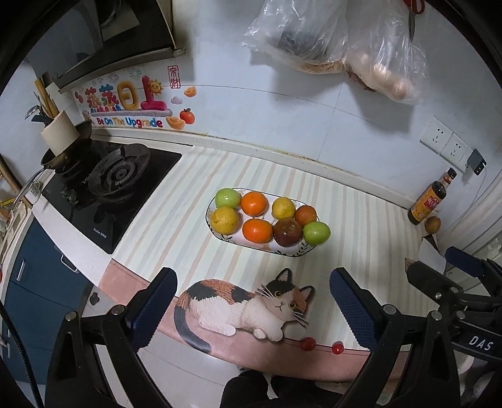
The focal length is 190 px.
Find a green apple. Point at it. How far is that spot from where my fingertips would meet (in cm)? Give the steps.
Where the fingertips would meet: at (252, 263), depth ≈ 13.1 cm
Green apple: at (227, 197), depth ≈ 44.5 cm
Ahead = object depth − fingertip depth = 44.5 − 13.1 = 31.4 cm
Right of the fingertips ≈ -5.8 cm
Down from the fingertips ≈ -7.1 cm
Total distance = √(ahead² + right² + down²) = √(31.4² + (-5.8)² + (-7.1)²) = 32.7 cm
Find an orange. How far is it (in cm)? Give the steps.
Position in the image: (257, 231)
Edges: (242, 229), (272, 232)
Span in the image = √((272 − 242)² + (232 − 229)²) = 30 px
Real span ≈ 6.4 cm
Depth = focal length × real span / span in the image = 190 × 6.4 / 30 = 40.5 cm
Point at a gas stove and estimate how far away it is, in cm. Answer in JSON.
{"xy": [102, 190], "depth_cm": 47.5}
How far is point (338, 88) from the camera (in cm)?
35.7
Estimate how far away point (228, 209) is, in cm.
42.0
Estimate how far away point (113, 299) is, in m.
0.338
